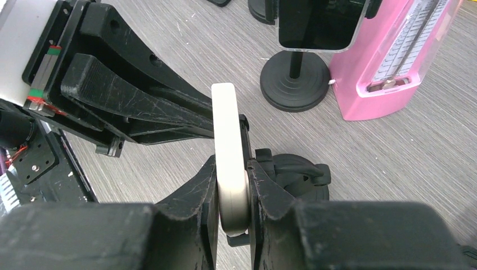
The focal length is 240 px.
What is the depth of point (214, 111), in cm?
11.5
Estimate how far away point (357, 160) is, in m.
0.353
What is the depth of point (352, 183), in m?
0.345
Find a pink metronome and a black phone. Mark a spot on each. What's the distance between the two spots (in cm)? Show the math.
Pink metronome: pixel (378, 70), depth ≈ 28.9 cm
Black phone: pixel (318, 22), depth ≈ 21.9 cm
Difference across the image ≈ 9.7 cm
Depth difference = 28.9 - 21.9 = 7.0 cm
Straight-line distance = sqrt(difference across the image^2 + depth difference^2) = sqrt(9.7^2 + 7.0^2) = 12.0 cm
